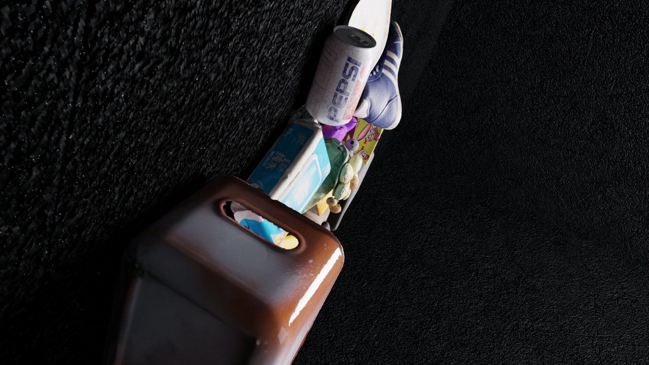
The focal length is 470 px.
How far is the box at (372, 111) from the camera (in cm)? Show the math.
Edges: (393, 68), (351, 154)
True span ≈ 23.2 cm
Span in the image = √((393 − 351)² + (154 − 68)²) = 96 px
Depth = focal length × true span / span in the image = 470 × 23.2 / 96 = 113.6 cm
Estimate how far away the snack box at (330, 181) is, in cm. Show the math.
Edges: (327, 137), (308, 210)
True span ≈ 17.1 cm
Span in the image = √((327 − 308)² + (210 − 137)²) = 75 px
Depth = focal length × true span / span in the image = 470 × 17.1 / 75 = 107.2 cm
